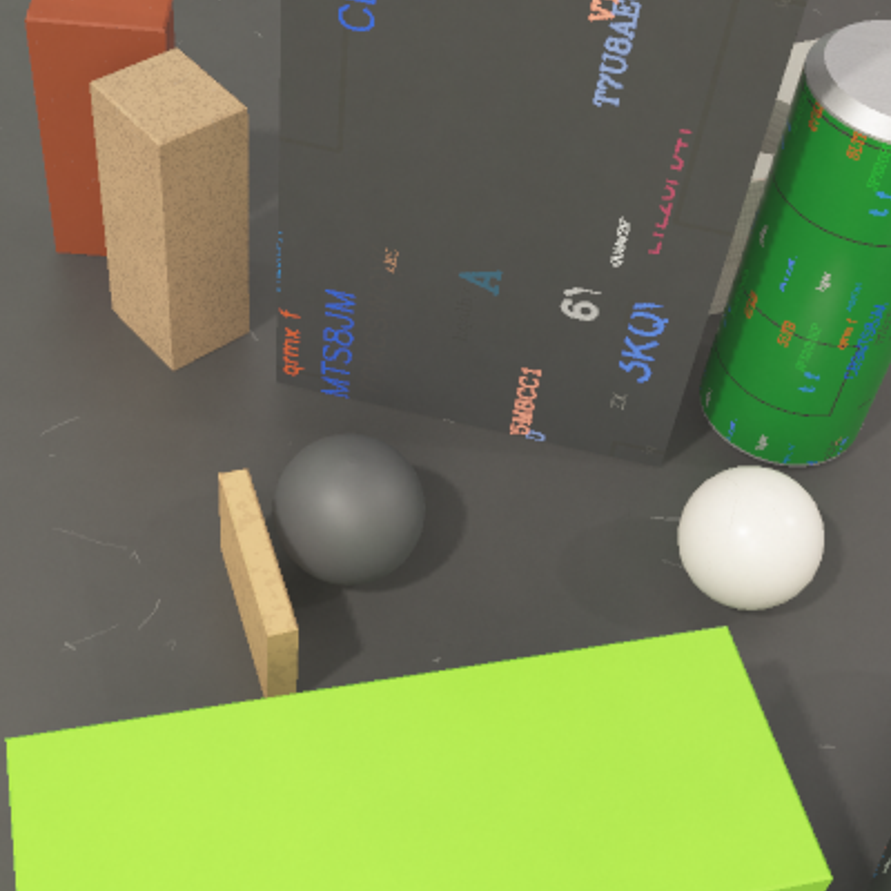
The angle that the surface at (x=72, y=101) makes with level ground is 90°.
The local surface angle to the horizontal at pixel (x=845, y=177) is 90°.
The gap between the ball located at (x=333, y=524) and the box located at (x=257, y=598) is 0.2 inches.
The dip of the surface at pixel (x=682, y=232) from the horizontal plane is 90°.
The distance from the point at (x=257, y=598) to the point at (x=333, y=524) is 1.2 inches.
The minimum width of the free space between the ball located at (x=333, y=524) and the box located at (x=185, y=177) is 2.7 inches.
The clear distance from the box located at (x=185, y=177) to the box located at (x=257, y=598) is 2.8 inches.
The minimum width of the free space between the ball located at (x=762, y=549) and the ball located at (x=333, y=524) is 2.9 inches.
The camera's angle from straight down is 41°.
